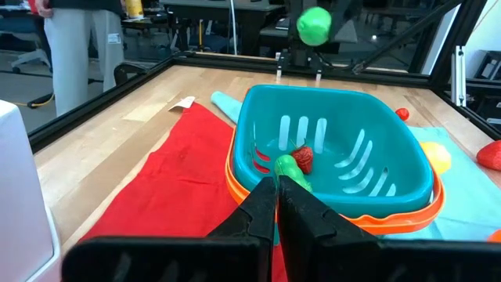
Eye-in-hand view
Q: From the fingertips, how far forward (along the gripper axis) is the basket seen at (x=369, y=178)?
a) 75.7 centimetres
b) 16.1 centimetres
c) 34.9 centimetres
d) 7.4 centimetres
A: b
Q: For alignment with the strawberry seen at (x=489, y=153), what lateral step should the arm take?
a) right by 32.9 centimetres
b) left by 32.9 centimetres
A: a
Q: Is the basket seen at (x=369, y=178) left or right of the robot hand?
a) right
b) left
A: a
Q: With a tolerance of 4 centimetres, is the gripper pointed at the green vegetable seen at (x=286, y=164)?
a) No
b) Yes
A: a
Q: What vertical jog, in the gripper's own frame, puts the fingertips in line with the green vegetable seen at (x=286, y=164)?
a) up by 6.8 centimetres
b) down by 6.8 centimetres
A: b
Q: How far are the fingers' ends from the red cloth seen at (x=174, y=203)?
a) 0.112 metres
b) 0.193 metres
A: b
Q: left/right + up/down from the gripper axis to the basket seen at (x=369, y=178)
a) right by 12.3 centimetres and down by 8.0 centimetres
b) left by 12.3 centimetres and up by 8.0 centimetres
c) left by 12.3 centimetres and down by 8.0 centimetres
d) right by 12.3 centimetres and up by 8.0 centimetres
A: a
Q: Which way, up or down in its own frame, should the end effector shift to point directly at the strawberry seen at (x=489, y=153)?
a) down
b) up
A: a
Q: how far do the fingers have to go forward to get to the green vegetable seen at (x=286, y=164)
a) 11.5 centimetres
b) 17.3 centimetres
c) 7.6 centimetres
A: b
